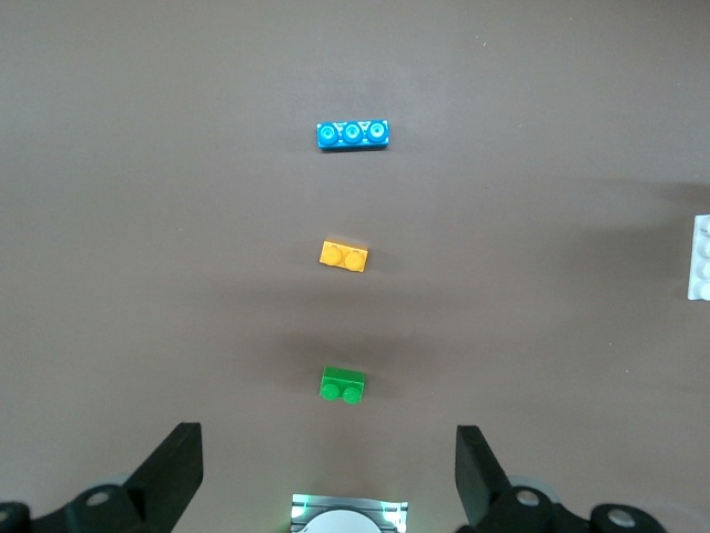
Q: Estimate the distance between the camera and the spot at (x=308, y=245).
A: Maybe 63.3cm.
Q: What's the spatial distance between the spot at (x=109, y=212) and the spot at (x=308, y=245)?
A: Roughly 29.6cm in a straight line.
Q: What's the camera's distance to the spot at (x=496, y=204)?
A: Somewhere near 61.8cm.
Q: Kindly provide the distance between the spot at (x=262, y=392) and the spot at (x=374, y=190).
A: 36.2cm or so.
